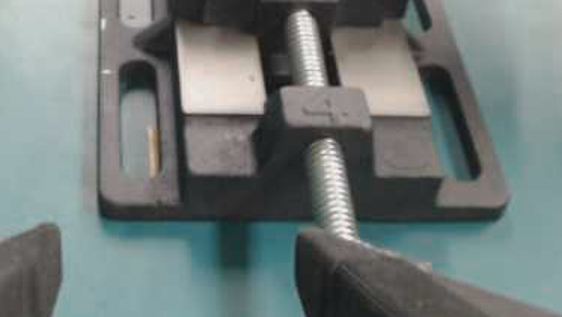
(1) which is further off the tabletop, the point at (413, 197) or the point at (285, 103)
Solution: the point at (285, 103)
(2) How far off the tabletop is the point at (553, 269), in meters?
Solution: 0.000m
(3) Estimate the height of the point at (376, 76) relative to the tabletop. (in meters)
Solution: 0.030m
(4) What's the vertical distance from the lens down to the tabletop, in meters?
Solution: 0.291m
